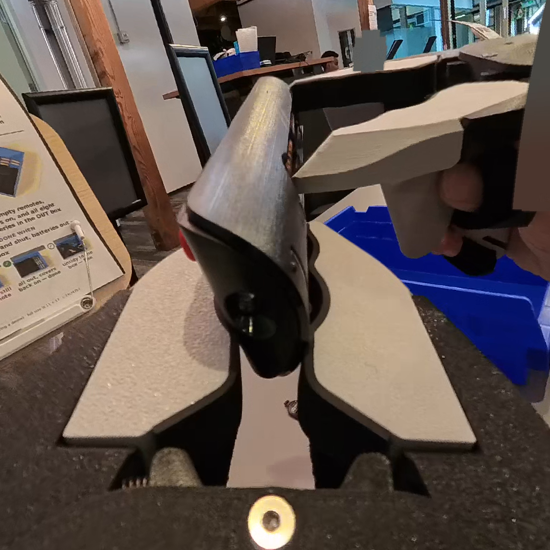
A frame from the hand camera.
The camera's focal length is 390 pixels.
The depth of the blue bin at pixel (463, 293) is 13.3 in.
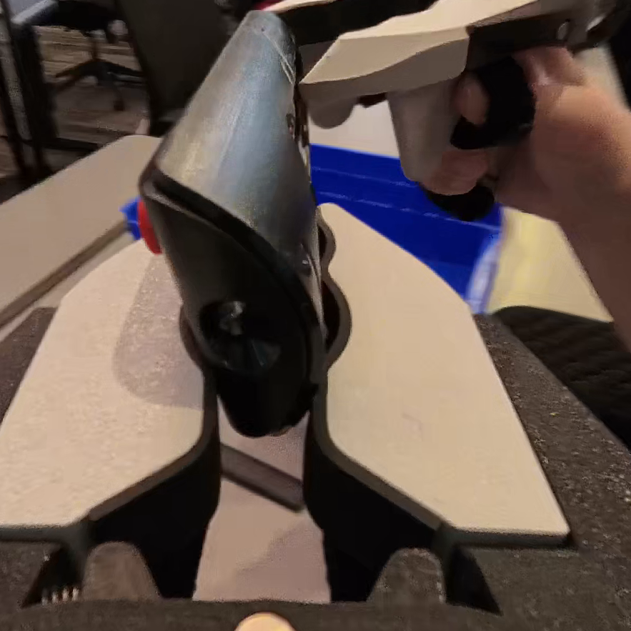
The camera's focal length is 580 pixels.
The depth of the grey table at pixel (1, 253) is 22.8 in.
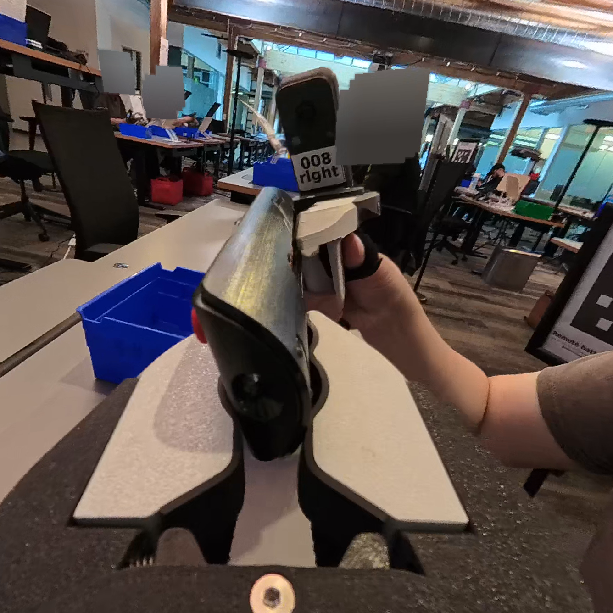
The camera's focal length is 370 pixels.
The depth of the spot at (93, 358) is 17.2 in.
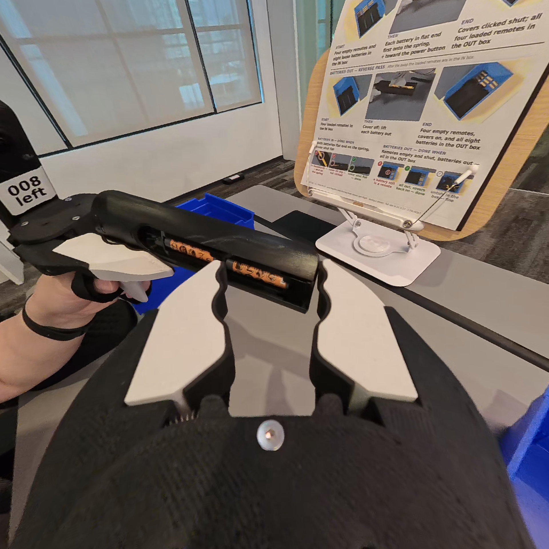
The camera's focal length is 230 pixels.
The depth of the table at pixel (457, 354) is 12.7 in.
